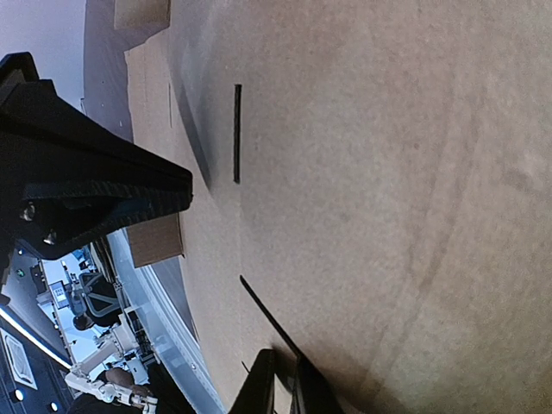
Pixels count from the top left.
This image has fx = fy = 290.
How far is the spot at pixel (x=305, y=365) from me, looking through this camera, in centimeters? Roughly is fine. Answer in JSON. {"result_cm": 8}
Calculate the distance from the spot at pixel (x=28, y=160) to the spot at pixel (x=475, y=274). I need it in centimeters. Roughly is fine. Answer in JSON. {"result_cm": 11}
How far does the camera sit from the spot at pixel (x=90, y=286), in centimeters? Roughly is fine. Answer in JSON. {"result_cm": 183}
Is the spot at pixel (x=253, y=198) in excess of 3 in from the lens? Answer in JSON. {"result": true}
